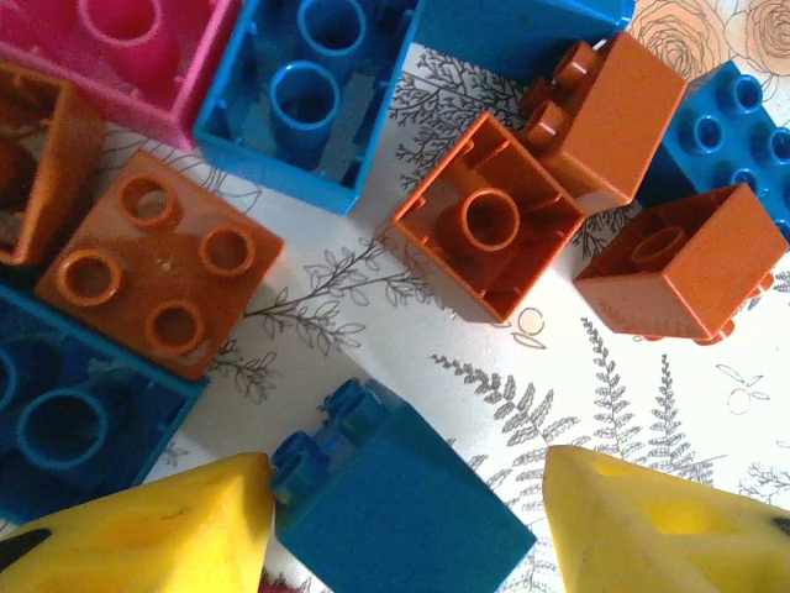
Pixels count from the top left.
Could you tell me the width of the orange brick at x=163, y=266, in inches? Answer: 1.2
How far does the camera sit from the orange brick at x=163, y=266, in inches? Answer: 3.3
